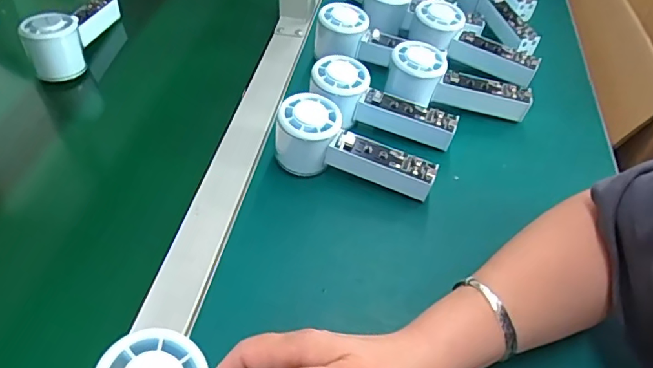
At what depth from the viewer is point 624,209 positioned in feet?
1.141

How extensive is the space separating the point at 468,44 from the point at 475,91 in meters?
0.087

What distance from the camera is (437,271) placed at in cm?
43.4

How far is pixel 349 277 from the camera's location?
1.356 ft

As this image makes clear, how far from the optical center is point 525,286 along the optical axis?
34.5 centimetres

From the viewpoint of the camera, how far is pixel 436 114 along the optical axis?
1.642ft

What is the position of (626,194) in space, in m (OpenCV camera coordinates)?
(0.208, 0.007, 0.351)

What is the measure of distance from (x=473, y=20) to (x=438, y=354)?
46.7 centimetres

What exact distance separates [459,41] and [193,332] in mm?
429

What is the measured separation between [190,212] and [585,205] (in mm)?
322

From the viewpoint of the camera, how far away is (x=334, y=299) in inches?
15.81

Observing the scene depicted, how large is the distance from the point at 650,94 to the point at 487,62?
47.3 centimetres

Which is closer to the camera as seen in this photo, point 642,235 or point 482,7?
point 642,235

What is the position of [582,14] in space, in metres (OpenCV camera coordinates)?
(0.442, -0.292, 0.859)

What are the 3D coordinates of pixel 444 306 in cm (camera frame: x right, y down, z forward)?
(7.8, 8.1, 34.1)

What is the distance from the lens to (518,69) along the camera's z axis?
1.886ft

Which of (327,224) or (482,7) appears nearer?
(327,224)

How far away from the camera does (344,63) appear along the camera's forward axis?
0.503 metres

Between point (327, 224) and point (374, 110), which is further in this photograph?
point (374, 110)

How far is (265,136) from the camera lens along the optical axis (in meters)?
0.521

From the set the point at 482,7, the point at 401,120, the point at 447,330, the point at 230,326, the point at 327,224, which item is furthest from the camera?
the point at 482,7

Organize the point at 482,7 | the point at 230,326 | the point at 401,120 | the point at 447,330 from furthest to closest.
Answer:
the point at 482,7 > the point at 401,120 > the point at 230,326 > the point at 447,330

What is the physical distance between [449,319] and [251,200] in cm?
21.5
